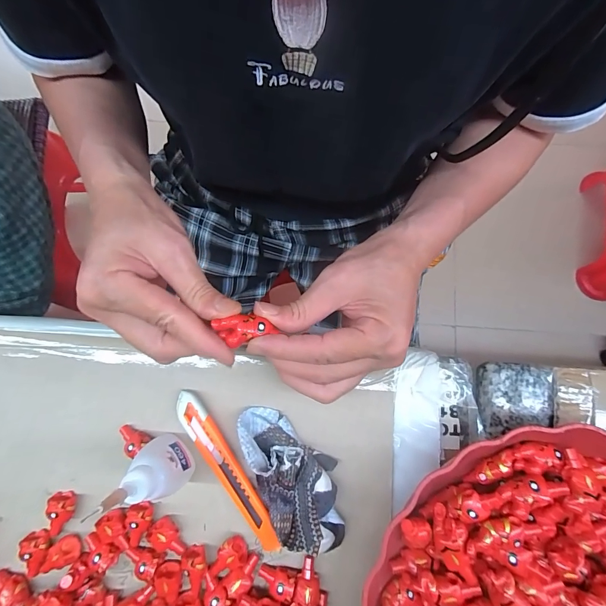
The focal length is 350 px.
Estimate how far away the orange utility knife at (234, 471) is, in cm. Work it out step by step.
Edges: (179, 393), (279, 549)
Physical size across the view ≈ 12.8 cm
Size in pixels = √((279 - 179)² + (549 - 393)²) = 185 px
Depth = focal length · physical size / size in pixels = 350 · 12.8 / 185 = 24.2 cm
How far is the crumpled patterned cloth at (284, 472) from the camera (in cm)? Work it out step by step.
Edges: (265, 406), (325, 553)
Physical size across the view ≈ 10.4 cm
Size in pixels = √((325 - 265)² + (553 - 406)²) = 159 px
Depth = focal length · physical size / size in pixels = 350 · 10.4 / 159 = 22.9 cm
